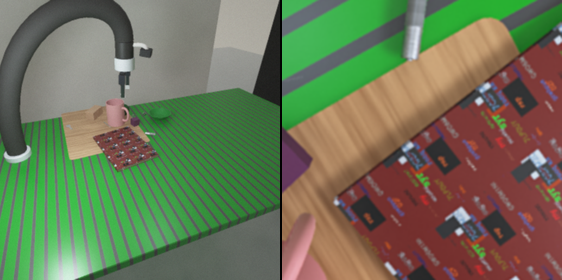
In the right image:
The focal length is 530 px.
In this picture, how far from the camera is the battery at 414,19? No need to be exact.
Roughly 0.30 meters.
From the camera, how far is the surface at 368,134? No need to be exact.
The camera is 0.31 meters from the surface at 368,134.
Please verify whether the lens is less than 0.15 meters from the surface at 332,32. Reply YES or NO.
NO
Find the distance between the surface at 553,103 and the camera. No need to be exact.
I'd estimate 0.32 meters.
